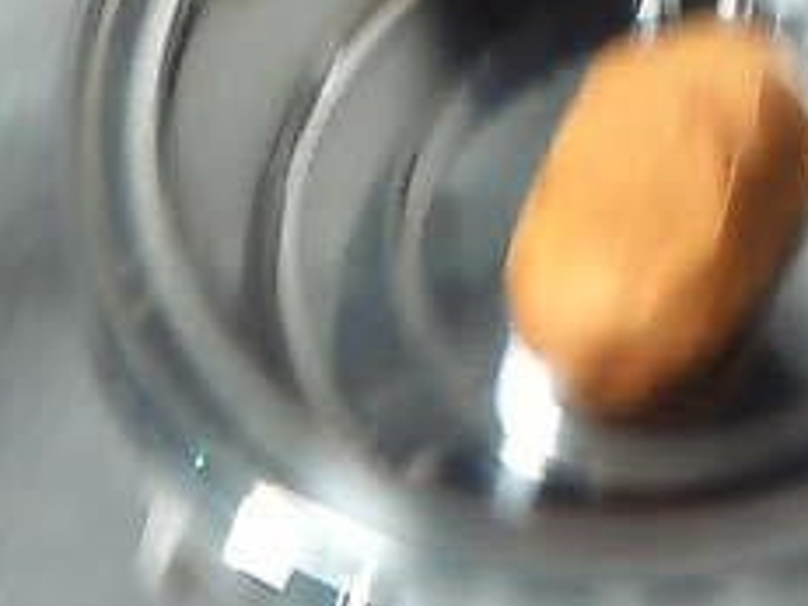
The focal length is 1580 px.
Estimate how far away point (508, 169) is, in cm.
42.8
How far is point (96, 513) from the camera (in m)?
0.446
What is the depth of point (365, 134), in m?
0.430
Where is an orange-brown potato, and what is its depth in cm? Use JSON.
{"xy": [666, 197], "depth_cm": 33.3}
